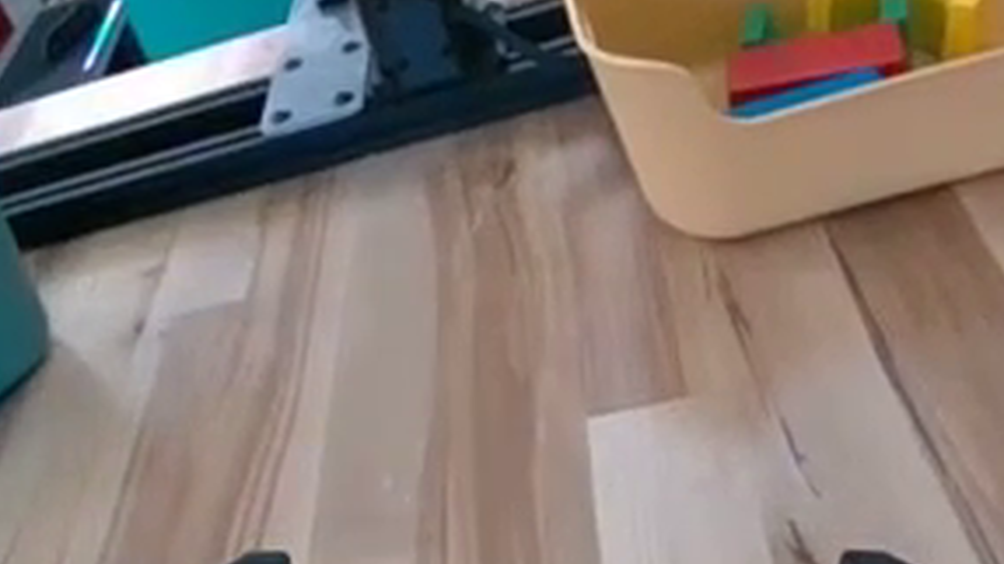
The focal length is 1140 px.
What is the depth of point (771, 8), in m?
0.451
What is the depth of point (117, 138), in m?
0.573
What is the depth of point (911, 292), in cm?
34.9
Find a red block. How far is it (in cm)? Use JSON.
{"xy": [771, 68], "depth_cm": 40.6}
